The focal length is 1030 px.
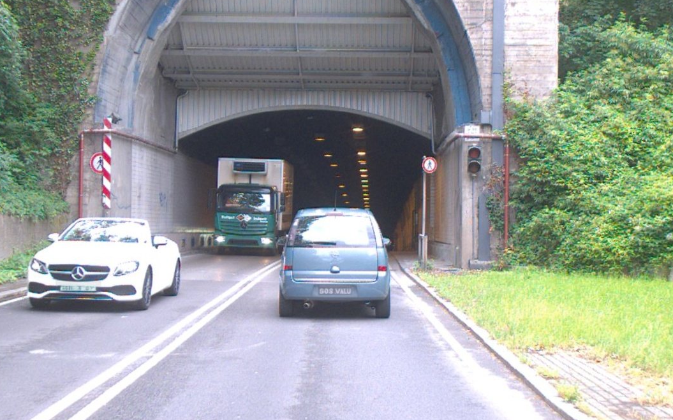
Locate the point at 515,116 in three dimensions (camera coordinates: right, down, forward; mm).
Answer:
(4925, -2465, 28547)

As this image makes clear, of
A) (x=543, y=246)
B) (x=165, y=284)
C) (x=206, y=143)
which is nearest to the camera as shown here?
(x=165, y=284)

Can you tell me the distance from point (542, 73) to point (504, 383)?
2010 centimetres

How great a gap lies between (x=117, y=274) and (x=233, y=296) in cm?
365

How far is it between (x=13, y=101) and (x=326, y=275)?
1761cm

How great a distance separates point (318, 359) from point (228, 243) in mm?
27592

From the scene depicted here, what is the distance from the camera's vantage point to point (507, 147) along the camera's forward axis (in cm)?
2850

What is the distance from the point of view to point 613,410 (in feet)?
26.2

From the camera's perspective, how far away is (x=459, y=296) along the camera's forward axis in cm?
1813

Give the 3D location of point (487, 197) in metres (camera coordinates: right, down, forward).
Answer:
(4.15, -0.34, 28.47)

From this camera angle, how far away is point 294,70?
1437 inches

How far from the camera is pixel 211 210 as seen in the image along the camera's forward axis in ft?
156

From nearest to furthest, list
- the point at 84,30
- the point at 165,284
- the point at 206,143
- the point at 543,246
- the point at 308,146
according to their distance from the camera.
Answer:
the point at 165,284
the point at 543,246
the point at 84,30
the point at 206,143
the point at 308,146

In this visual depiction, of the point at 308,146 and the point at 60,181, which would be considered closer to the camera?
the point at 60,181

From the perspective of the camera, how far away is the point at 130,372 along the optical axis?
9.93 metres

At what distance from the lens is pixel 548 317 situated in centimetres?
1385

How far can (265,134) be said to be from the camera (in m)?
45.2

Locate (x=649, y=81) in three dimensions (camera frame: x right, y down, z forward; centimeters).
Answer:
(848, -333, 2820)

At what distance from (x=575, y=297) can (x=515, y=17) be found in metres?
14.0

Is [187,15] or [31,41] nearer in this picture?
[31,41]

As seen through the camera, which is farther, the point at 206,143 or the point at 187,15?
the point at 206,143

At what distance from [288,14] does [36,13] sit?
8353 millimetres

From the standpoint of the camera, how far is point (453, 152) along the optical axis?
3276 centimetres
